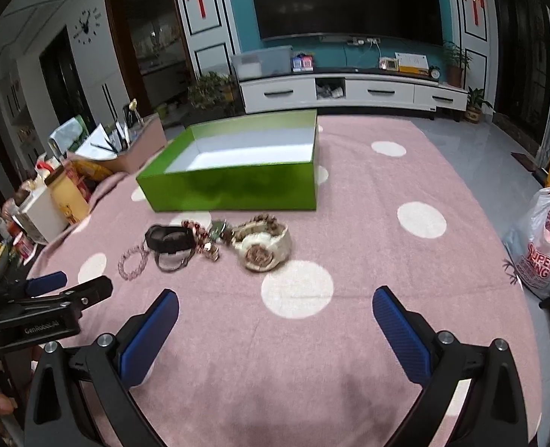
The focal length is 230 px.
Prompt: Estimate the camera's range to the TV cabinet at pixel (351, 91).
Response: I'd estimate 61.8 inches.

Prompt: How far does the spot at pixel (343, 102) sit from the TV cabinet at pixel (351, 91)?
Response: Estimated: 4.6 inches.

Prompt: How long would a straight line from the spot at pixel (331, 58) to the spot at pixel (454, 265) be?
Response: My estimate is 83.0 inches.

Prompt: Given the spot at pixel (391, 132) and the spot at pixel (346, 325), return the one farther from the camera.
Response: The spot at pixel (391, 132), I'd say.

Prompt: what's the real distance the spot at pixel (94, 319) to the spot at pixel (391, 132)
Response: Around 26.0 inches.

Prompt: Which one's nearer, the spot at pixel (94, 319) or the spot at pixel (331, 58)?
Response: The closer one is the spot at pixel (94, 319).

